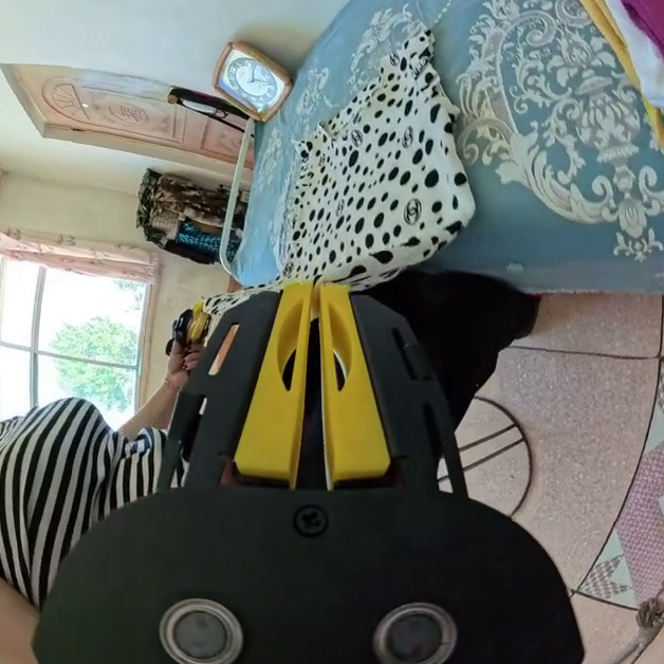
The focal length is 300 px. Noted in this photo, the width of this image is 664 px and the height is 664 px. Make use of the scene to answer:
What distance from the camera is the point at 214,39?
814mm

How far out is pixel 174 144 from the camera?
6.198 ft

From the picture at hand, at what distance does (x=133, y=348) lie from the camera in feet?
10.204

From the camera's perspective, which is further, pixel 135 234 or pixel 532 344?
pixel 135 234

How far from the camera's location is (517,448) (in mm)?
710

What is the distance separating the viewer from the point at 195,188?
225.6 centimetres

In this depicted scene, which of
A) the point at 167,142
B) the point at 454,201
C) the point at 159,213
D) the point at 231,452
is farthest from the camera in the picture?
the point at 159,213

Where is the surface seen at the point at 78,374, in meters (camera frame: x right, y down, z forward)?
(-3.083, 0.637, 2.827)

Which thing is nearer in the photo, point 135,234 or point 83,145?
point 83,145

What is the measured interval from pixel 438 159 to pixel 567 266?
0.217 m

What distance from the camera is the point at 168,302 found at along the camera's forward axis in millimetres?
3096

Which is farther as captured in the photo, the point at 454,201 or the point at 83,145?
the point at 83,145

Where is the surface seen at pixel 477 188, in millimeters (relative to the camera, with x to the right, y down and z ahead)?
(181, -167, 311)

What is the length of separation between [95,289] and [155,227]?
4.284 feet

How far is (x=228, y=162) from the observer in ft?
7.213

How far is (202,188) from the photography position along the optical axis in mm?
2330

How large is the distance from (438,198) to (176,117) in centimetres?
208.8

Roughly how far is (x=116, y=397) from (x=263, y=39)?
3950 millimetres

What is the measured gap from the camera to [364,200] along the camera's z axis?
50.5 centimetres

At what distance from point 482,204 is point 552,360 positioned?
1.881 ft

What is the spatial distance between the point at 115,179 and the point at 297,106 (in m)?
2.653

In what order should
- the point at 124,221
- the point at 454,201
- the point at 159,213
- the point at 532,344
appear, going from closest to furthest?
the point at 454,201
the point at 532,344
the point at 159,213
the point at 124,221

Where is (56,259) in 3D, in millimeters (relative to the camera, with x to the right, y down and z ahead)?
(-3067, -705, 2339)
